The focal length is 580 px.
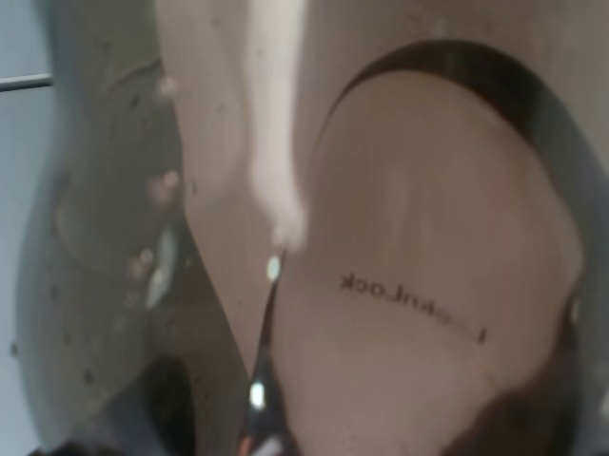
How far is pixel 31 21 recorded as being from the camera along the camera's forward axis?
17.22 inches

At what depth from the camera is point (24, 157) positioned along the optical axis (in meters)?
0.424

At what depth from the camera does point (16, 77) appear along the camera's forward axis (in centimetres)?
42.9

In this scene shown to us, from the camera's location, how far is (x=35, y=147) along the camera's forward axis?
42.7 cm

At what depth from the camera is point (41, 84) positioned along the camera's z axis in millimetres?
433

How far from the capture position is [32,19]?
1.438 feet

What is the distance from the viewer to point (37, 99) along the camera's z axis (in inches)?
16.96

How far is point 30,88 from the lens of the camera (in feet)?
1.413
